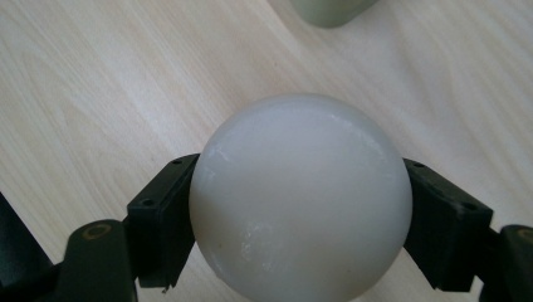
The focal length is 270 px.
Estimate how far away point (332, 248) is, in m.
0.074
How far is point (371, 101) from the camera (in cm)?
15.6
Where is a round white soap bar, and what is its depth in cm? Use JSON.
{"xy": [301, 198], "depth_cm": 7.3}
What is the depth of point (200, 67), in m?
0.163
